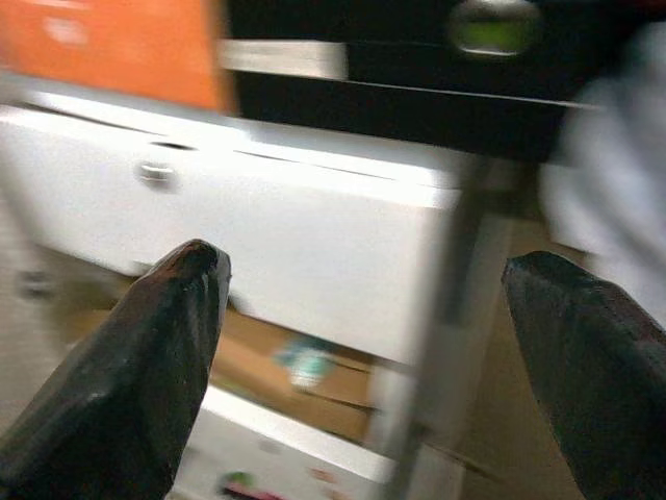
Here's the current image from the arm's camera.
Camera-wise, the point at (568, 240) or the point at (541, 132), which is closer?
the point at (541, 132)
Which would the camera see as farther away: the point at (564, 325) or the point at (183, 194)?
the point at (183, 194)
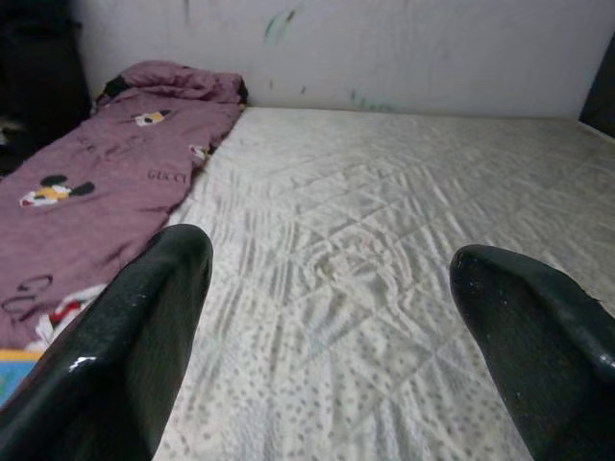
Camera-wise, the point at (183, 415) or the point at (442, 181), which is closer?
the point at (183, 415)
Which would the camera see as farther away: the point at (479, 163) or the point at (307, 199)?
the point at (479, 163)
